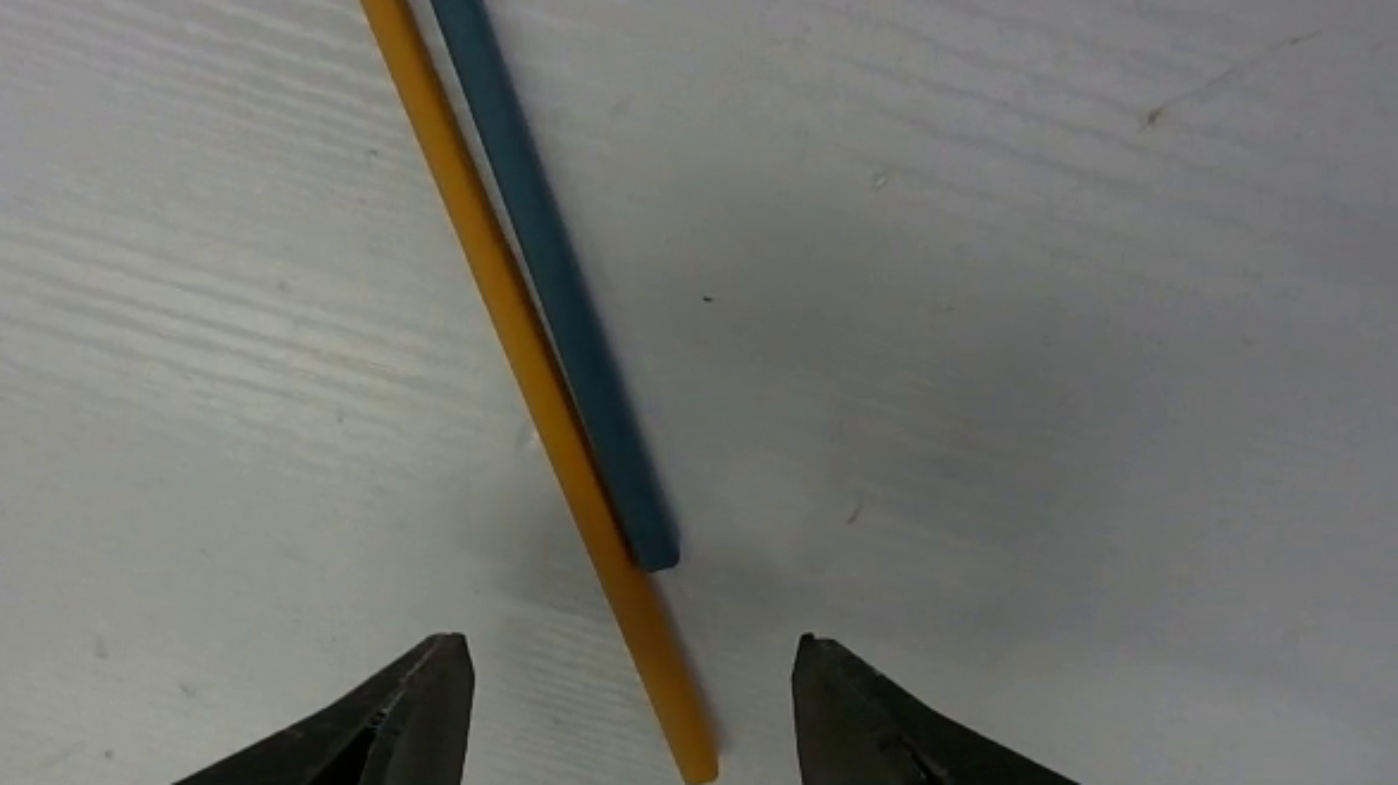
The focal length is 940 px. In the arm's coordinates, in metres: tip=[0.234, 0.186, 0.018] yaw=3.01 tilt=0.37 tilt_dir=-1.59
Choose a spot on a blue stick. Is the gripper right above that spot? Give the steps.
Blue stick: pixel (626, 471)
Spot straight below the gripper: (630, 617)
Offset right in the picture ≈ 0.000 m
Offset up in the picture ≈ 0.027 m
Picture right, in the arm's axes = (cos(yaw), sin(yaw)) = (cos(3.01), sin(3.01)) = (-0.991, 0.131)
Picture up, in the arm's axes = (-sin(yaw), cos(yaw)) = (-0.131, -0.991)
Move = offset right × picture right + offset up × picture up = 0.000 × (-0.991, 0.131) + 0.027 × (-0.131, -0.991) = (-0.004, -0.027) m
Target = tip + move = (0.234, 0.186) + (-0.004, -0.027) = (0.230, 0.159) m
Length of the move = √((-0.004)² + (-0.027)²) = 0.027 m
Lined up (within 0.02 m)? 0.027 ≥ 0.02, so no
